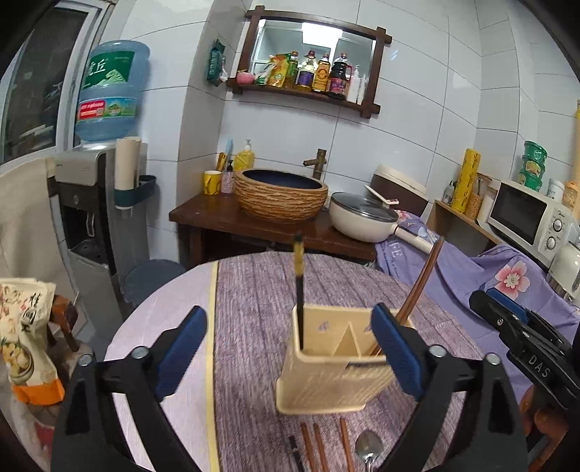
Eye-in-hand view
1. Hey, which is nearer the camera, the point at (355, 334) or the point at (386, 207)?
point at (355, 334)
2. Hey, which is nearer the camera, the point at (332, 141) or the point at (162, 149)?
point at (162, 149)
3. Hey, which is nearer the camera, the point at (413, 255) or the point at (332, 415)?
point at (332, 415)
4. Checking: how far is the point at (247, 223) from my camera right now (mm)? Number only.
782
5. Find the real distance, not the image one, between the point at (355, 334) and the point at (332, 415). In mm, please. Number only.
133
